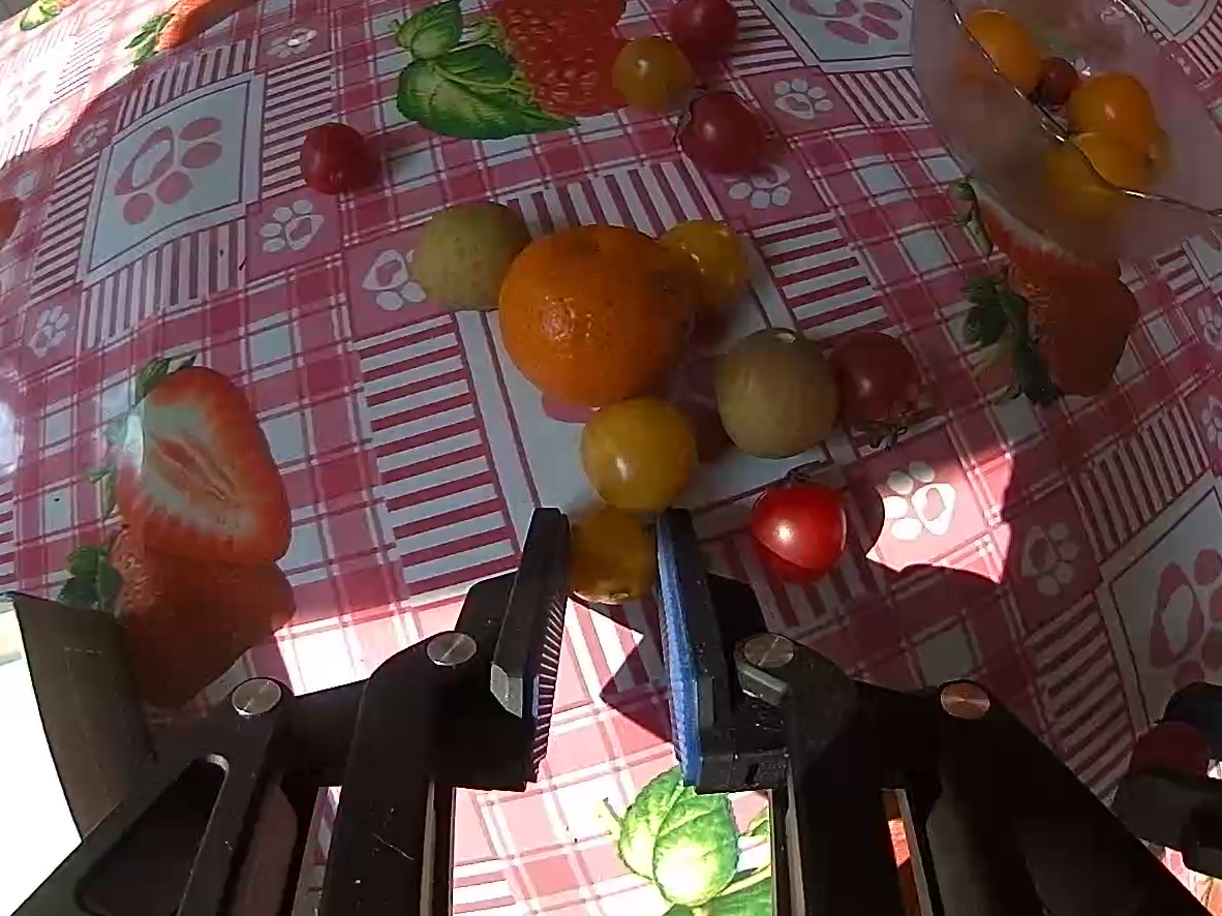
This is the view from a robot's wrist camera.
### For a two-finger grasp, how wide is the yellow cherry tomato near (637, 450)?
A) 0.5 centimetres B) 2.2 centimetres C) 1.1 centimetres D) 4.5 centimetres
B) 2.2 centimetres

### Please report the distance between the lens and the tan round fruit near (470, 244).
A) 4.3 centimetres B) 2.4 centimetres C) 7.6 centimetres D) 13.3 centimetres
D) 13.3 centimetres

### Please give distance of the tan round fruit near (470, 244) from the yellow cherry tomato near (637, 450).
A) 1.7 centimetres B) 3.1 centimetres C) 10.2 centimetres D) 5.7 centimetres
D) 5.7 centimetres

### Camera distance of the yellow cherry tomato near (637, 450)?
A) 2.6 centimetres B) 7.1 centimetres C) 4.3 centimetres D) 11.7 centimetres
D) 11.7 centimetres

